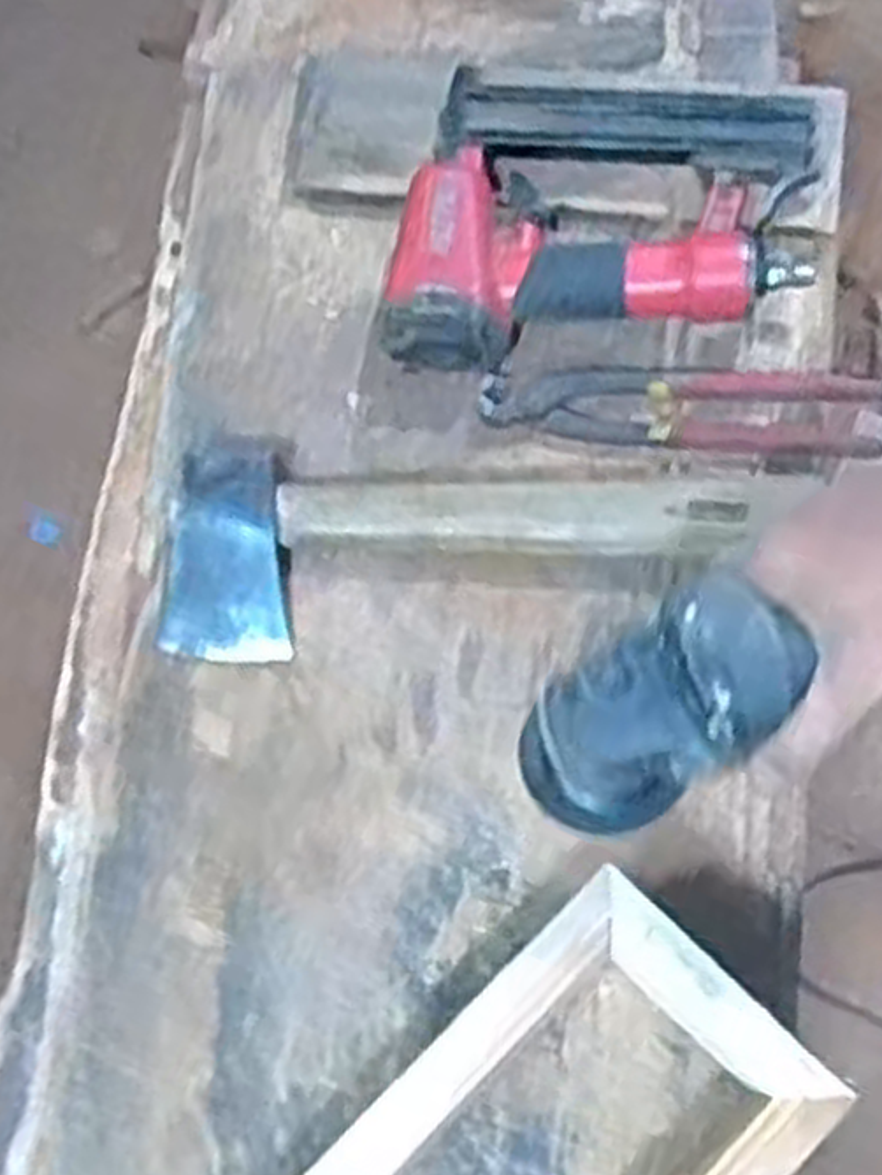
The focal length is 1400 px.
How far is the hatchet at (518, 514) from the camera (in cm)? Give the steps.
Opposite edges: (186, 460), (792, 498)
Real size ≈ 32.5 cm
Apparent size = √((792 − 186)² + (498 − 460)²) = 607 px
Depth = focal length × real size ÷ apparent size = 1400 × 32.5 ÷ 607 = 75.0 cm
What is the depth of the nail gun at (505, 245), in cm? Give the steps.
Opposite edges: (386, 267), (816, 267)
Real size ≈ 23.7 cm
Apparent size = 816 − 386 = 430 px
Depth = focal length × real size ÷ apparent size = 1400 × 23.7 ÷ 430 = 77.2 cm
